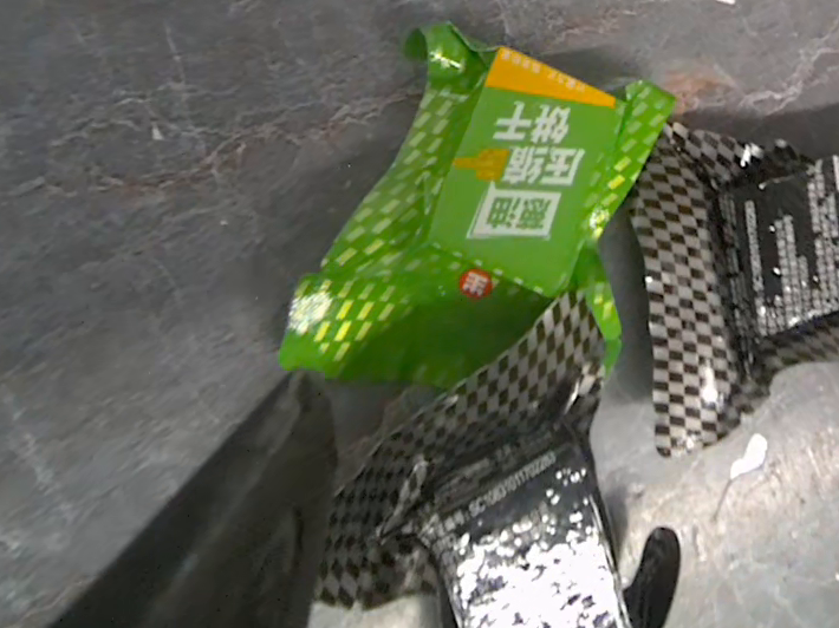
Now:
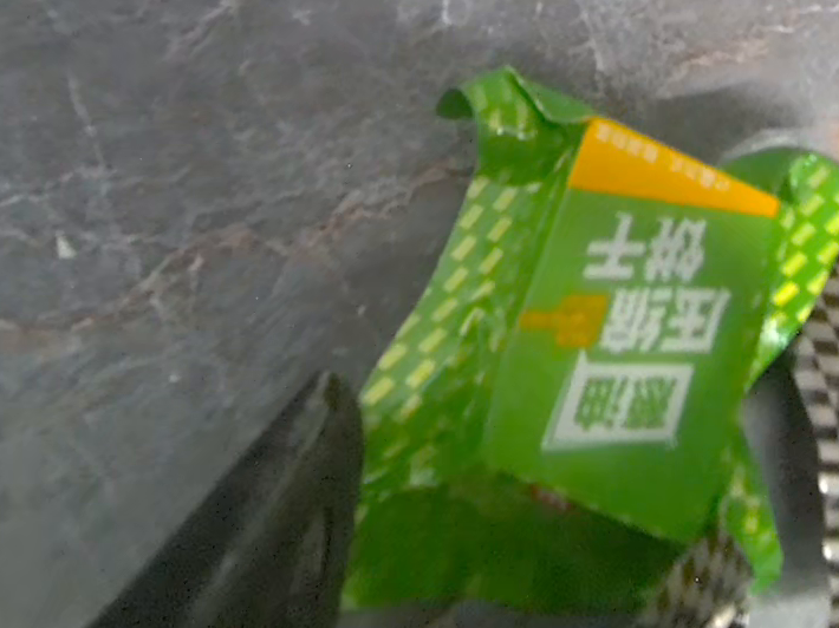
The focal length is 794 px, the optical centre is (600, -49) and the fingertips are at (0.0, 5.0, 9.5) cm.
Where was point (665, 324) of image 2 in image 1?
[544, 168]
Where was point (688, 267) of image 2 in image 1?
[558, 135]
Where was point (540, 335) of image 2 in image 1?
[466, 171]
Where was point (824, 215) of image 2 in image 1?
[647, 115]
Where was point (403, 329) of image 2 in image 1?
[377, 186]
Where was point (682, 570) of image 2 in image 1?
[552, 313]
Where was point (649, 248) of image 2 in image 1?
[534, 123]
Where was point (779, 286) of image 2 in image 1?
[617, 155]
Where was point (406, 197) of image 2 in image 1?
[379, 110]
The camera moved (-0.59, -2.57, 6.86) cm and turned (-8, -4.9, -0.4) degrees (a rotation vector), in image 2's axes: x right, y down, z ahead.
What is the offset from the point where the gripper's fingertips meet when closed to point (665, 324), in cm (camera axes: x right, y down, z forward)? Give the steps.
In image 1: (544, 168)
Lens distortion: small
Without the rotation = (544, 168) rotated by (8, 4.9, 0.4) degrees = (612, 52)
Disparity in y = 52 - 324 = -272 px
Pixels from centre = 52 - (-49) = 101 px
Depth = (focal length * move down - pixels from centre * move ahead) / disparity = (794 * (-2.57) - 101 * 6.86) / (-272) = (-2040.58 - 692.86) / (-272) = -2733.44 / (-272) = 10.0 cm
Right of the camera ~ 0.8 cm
Down from the camera ~ 4.4 cm
From the fingertips = (right, down, depth) - fingertips = (0.8, 4.4, 10.0) - (0.0, 5.0, 9.5) = (0.8, -0.6, 0.5) cm
Between the fingers? maybe
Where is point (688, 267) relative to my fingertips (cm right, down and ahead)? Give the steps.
In image 1: (558, 135)
Lens distortion: small
Without the rotation = (558, 135) rotated by (8, 4.9, 0.4) degrees = (625, 21)
Disparity in y = 21 - 267 = -246 px
Pixels from centre = 21 - (-49) = 70 px
Depth = (focal length * move down - pixels from centre * move ahead) / disparity = (794 * (-2.57) - 70 * 6.86) / (-246) = (-2040.58 - 480.2) / (-246) = -2520.78 / (-246) = 10.2 cm
Right of the camera ~ 1.1 cm
Down from the camera ~ 3.8 cm
From the fingertips = (right, down, depth) - fingertips = (1.1, 3.8, 10.2) - (0.0, 5.0, 9.5) = (1.1, -1.2, 0.7) cm
Between the fingers? maybe
